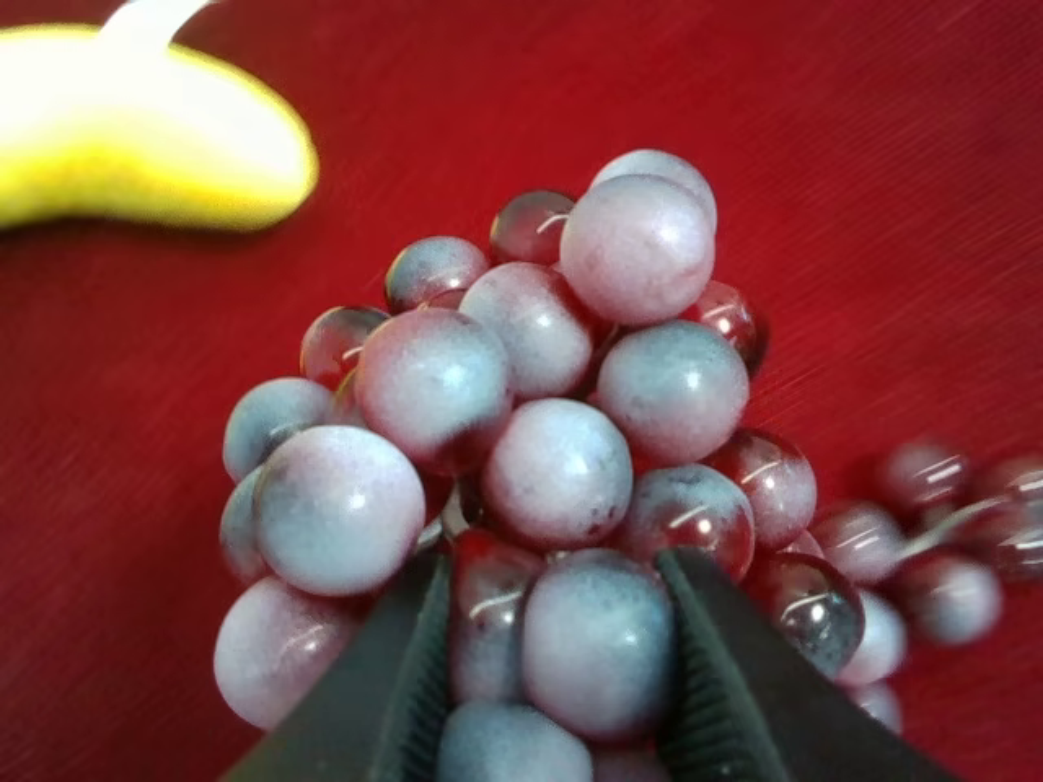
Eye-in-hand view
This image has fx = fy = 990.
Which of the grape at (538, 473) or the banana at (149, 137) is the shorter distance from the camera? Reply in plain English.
The grape sits closer.

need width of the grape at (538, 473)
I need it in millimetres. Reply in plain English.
It's about 17 millimetres across.

